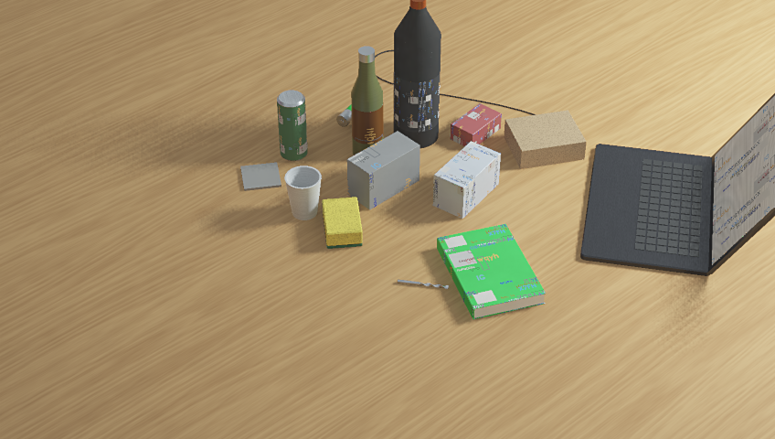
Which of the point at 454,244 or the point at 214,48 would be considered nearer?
the point at 454,244

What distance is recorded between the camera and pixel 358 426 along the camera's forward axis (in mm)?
2118

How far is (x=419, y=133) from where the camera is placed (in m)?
2.632

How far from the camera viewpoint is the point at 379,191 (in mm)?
2508

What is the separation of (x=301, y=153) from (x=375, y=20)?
1.706 feet

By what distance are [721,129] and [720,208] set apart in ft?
0.977

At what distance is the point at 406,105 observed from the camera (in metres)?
2.596

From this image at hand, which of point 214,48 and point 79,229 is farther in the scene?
point 214,48

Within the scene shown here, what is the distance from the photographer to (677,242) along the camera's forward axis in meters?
2.428

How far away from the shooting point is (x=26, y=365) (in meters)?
2.218

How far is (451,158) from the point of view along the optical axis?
8.246ft

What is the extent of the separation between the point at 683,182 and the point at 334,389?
32.04 inches

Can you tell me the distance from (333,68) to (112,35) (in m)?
0.497

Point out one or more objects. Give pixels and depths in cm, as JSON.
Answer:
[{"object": "cup", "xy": [303, 191], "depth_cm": 243.8}, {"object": "tile", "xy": [260, 176], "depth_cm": 258.2}]

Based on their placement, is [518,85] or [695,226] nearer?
[695,226]

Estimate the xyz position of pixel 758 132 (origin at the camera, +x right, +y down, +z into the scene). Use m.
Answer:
(0.670, -0.158, 2.479)

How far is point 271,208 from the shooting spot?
2.518 metres

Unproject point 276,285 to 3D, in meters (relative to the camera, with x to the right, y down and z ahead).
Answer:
(-0.191, 0.114, 2.361)
